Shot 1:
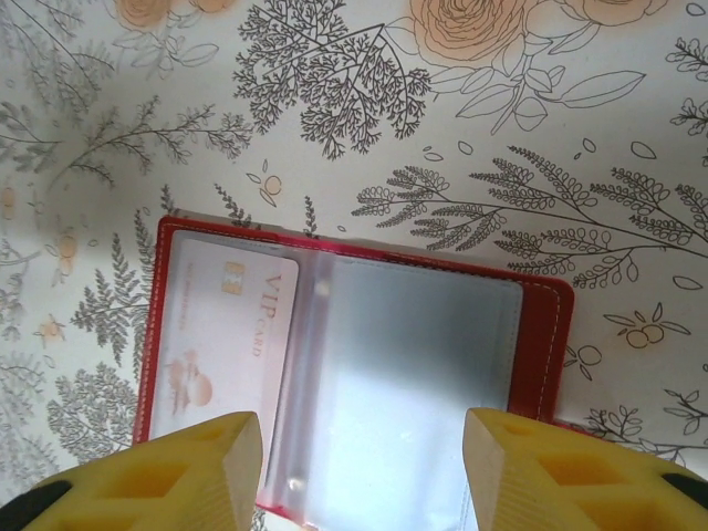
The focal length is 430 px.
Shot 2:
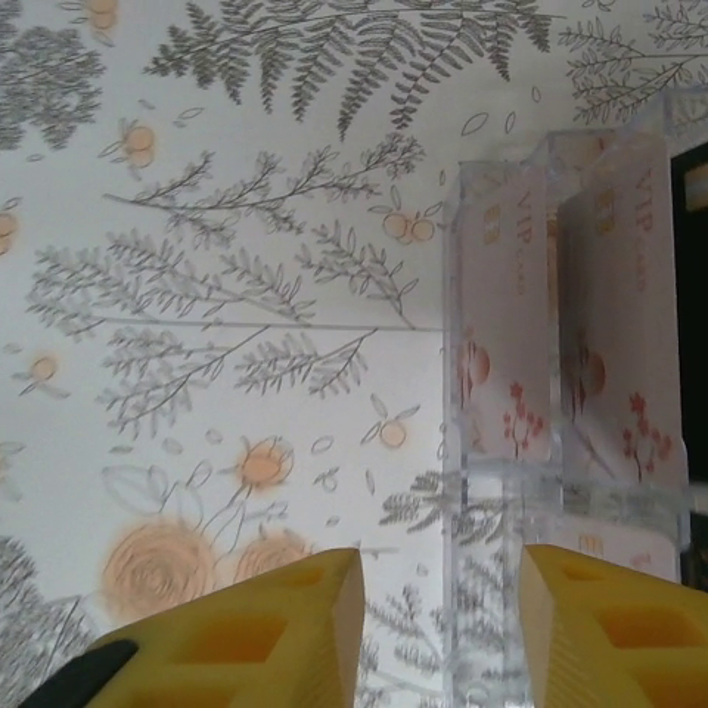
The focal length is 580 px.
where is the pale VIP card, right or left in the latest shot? right
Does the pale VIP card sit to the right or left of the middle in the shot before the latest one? left
